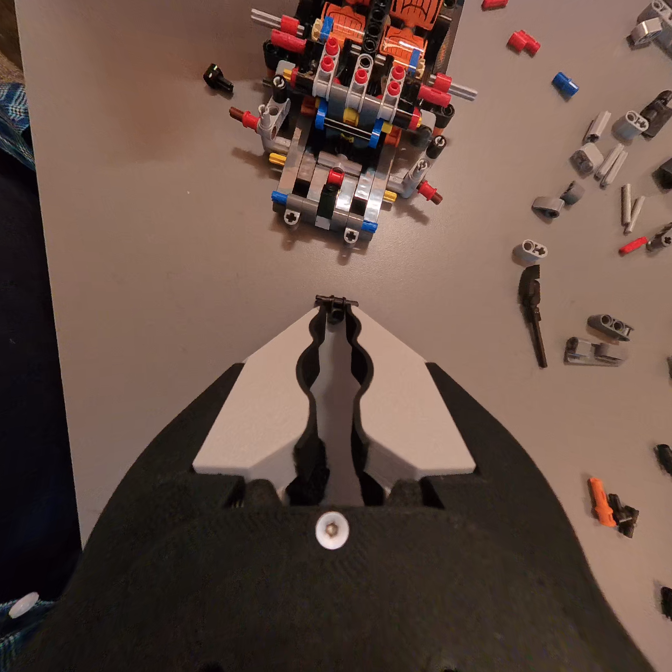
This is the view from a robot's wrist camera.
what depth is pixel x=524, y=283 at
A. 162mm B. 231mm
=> A
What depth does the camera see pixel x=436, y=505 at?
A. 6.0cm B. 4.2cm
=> A
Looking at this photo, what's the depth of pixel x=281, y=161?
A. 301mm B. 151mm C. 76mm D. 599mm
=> B
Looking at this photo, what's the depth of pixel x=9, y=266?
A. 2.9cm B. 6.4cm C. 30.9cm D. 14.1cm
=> D
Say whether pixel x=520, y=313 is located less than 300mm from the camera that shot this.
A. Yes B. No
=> A
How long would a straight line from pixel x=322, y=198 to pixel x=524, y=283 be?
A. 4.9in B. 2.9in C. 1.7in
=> A
